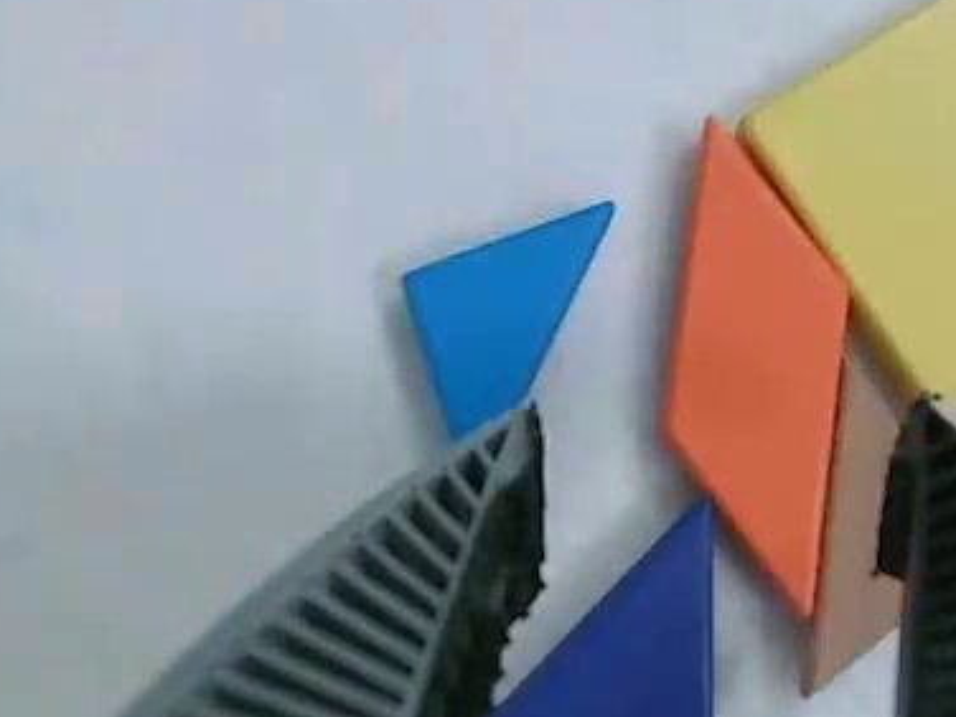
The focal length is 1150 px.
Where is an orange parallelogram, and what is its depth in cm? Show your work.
Location: (761, 362)
Endpoints: (670, 360), (839, 380)
Size in pixels = sqrt((839 - 670)^2 + (380 - 360)^2) = 170 px
Real size: about 2.5 cm
Depth = focal length * real size / size in pixels = 1150 * 2.5 / 170 = 16.9 cm
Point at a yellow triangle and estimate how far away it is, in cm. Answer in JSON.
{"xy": [942, 158], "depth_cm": 17.3}
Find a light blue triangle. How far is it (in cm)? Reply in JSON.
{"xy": [497, 308], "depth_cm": 16.8}
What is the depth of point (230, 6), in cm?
18.5
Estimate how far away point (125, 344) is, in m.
0.175
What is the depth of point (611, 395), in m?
0.175
